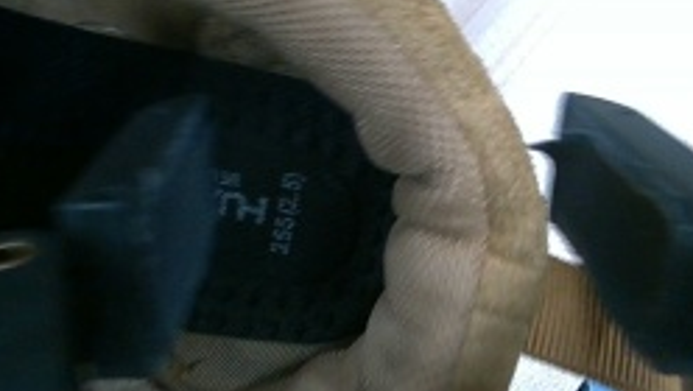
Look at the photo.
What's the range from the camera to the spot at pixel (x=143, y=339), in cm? 7.7 centimeters
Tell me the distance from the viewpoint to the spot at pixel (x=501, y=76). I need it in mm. 219 millimeters
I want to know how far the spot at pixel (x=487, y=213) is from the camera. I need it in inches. 3.5 inches
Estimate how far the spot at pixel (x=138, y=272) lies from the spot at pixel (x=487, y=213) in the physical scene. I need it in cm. 4.8 centimeters
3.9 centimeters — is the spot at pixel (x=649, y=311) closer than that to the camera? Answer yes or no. No
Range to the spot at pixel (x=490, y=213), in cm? 8.8 centimeters
